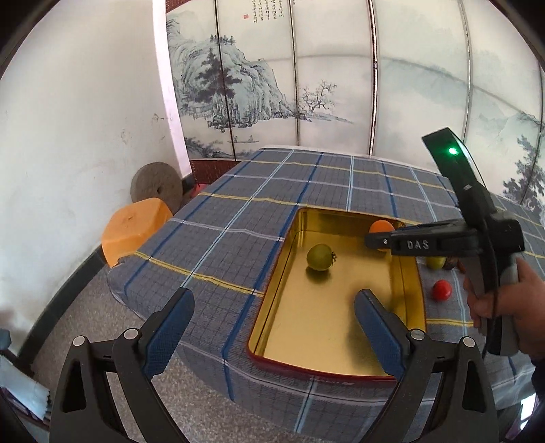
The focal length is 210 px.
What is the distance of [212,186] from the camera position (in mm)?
514

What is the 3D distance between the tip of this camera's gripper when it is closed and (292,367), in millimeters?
82

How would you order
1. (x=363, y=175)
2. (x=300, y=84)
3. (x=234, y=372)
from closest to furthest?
(x=234, y=372) → (x=363, y=175) → (x=300, y=84)

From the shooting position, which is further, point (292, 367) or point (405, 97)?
point (405, 97)

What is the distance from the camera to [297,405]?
0.546 feet

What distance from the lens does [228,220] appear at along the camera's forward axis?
395 mm

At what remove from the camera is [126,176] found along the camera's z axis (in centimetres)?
121.5

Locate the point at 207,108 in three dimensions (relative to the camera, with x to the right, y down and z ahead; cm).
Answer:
(-48.1, -88.3, 128.4)

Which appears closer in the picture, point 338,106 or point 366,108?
point 366,108

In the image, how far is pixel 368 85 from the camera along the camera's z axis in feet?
2.370

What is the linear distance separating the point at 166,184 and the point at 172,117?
0.578m

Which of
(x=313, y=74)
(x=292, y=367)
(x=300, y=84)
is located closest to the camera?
(x=292, y=367)

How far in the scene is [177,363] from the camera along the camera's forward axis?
0.691 metres

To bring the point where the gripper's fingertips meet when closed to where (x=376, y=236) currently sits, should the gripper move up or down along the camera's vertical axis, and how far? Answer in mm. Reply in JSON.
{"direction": "up", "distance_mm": 28}

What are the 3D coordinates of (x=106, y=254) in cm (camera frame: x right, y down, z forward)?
(-68.4, 9.8, 65.5)

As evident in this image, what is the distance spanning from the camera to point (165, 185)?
1.465 m

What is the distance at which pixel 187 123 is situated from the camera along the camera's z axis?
1419 millimetres

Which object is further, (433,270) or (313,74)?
(313,74)

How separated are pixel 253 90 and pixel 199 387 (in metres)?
1.587

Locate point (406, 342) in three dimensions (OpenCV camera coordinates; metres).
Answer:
(0.051, 0.043, 0.060)

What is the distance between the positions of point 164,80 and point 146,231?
1365mm

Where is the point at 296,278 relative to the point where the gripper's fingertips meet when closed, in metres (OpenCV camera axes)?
(0.032, 0.031, 0.150)

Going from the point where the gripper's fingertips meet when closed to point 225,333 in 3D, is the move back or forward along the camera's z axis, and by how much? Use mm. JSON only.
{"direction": "forward", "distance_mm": 91}

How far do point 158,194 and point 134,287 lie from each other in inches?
54.05

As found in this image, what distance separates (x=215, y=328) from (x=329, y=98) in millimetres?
1124

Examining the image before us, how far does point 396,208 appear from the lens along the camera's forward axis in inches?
15.41

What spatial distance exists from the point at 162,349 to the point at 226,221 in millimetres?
333
